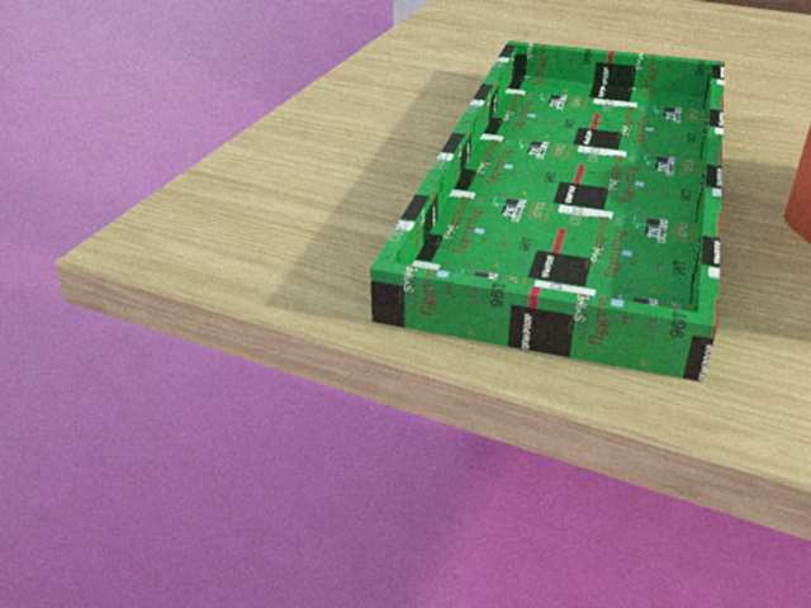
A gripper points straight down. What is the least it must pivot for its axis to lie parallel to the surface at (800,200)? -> Roughly 0°
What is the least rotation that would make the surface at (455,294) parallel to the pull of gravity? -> Roughly 0°
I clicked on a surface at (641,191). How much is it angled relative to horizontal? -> Roughly 0°
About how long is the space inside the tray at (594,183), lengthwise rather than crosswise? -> Roughly 0.31 m
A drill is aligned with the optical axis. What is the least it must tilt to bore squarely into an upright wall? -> Roughly 36°
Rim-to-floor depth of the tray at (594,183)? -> Roughly 0.02 m
